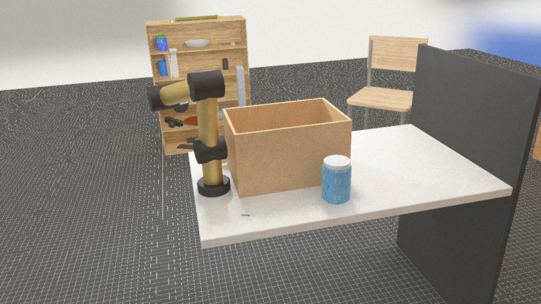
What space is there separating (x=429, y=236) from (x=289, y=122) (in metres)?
0.856

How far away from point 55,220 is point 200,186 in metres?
1.597

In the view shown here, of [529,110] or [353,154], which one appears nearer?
[529,110]

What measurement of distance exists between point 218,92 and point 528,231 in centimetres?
193.8

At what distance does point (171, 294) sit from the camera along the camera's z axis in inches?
74.06

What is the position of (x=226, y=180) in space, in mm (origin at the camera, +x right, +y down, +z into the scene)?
(-145, 93, 1365)

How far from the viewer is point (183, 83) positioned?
123.0 centimetres

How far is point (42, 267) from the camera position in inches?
82.17

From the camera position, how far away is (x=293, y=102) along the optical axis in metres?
1.508

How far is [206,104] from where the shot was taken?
120.0 cm

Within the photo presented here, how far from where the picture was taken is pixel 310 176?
135.4 cm

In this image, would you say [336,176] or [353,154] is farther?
[353,154]

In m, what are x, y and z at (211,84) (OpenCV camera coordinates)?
(-0.168, -0.192, 1.166)

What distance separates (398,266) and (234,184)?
105.5 centimetres

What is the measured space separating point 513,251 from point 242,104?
182.8cm

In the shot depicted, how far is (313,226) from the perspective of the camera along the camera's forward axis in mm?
1196

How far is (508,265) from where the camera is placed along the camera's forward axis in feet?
6.495

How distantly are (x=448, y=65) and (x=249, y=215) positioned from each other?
3.138ft

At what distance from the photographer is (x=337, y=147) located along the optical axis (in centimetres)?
133.5

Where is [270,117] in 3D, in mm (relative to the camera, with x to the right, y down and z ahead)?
(1, -125, 1511)
